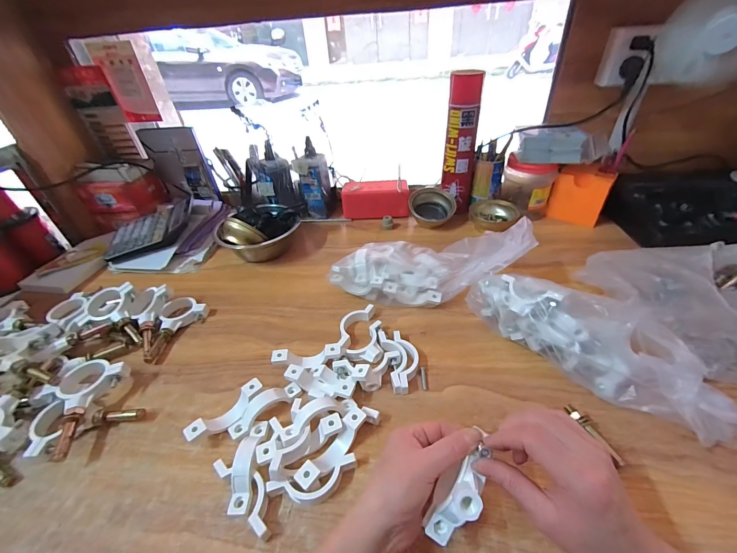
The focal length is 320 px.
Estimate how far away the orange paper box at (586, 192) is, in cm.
66.3
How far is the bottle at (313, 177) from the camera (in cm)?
72.1
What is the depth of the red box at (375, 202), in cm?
73.0
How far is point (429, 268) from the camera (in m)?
0.474
